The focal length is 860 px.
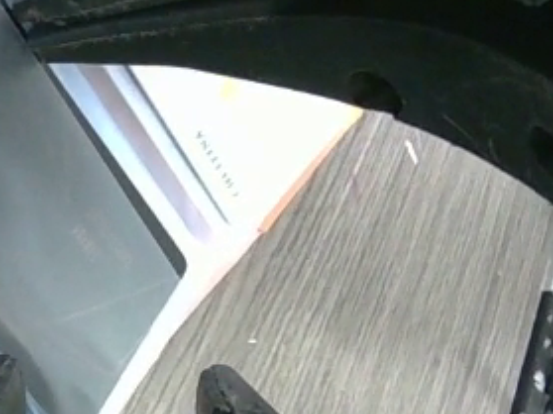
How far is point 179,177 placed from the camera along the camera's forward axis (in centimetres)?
19.1

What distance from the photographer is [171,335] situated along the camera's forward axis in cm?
18.6

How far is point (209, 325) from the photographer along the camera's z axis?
203mm

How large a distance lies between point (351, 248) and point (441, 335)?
5.3 centimetres

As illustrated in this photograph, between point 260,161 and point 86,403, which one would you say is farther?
point 260,161

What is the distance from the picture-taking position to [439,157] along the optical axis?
29.8 centimetres

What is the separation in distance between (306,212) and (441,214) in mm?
71

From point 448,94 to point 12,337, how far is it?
0.286 ft

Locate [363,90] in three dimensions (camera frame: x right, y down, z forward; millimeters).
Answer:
(11, -16, 125)

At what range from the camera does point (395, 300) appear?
266 mm

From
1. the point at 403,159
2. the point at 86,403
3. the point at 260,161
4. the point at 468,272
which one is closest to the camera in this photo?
the point at 86,403

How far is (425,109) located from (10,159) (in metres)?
0.078

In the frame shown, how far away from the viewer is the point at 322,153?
0.792 ft

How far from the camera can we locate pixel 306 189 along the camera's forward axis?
0.239 meters

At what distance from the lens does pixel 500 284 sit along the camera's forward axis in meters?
0.320

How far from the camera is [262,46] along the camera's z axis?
0.131 meters

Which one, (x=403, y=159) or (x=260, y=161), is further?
(x=403, y=159)

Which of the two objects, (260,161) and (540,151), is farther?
(260,161)

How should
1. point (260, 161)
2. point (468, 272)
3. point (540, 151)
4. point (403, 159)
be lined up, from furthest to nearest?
point (468, 272), point (403, 159), point (260, 161), point (540, 151)

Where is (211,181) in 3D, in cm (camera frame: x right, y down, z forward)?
(-1.6, -0.6, 19.8)

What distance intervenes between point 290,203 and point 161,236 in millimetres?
58

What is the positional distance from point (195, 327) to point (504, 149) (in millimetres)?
107

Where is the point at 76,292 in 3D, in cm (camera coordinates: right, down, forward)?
(-3.9, 1.7, 16.3)
